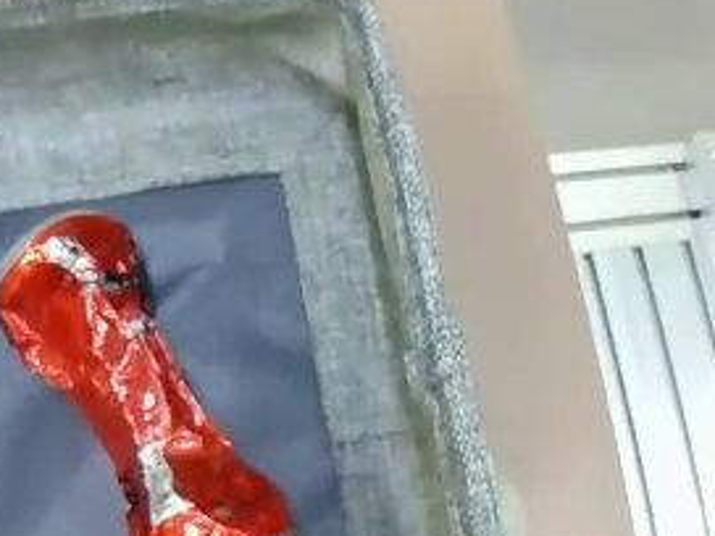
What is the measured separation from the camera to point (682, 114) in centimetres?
140.6

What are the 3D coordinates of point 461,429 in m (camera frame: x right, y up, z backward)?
(0.027, -0.041, -0.239)

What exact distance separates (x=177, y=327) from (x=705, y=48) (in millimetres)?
1355

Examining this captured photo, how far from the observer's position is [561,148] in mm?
1355

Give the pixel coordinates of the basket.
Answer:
(421, 387)

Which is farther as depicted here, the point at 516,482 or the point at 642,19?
the point at 642,19

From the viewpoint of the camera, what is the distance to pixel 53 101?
0.323 metres

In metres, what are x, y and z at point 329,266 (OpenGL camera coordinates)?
(-0.009, 0.001, -0.332)

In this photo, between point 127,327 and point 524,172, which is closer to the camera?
point 127,327

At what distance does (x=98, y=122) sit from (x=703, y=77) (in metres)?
1.307

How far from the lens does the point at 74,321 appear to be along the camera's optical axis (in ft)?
0.902

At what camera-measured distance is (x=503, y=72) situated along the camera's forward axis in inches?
15.23

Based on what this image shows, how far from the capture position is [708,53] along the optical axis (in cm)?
146.0

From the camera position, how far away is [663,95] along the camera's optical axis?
1.416m

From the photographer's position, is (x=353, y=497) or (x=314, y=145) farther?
(x=314, y=145)

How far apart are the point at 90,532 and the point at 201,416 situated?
0.065m

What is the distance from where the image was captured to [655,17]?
147.5cm
